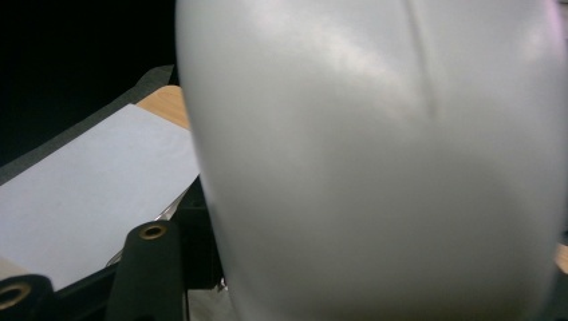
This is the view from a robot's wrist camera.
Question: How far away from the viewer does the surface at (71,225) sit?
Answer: 32.9 cm.

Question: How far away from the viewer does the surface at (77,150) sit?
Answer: 40.7 cm.

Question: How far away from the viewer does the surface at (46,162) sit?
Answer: 39.3 cm.

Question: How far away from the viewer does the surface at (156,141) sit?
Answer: 41.7 cm.

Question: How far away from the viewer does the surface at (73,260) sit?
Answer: 30.1 cm.

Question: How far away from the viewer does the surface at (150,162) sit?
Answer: 39.1 cm.

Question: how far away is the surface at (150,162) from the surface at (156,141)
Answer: 4.1 cm.

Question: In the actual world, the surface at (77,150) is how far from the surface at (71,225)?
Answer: 12.8 cm.

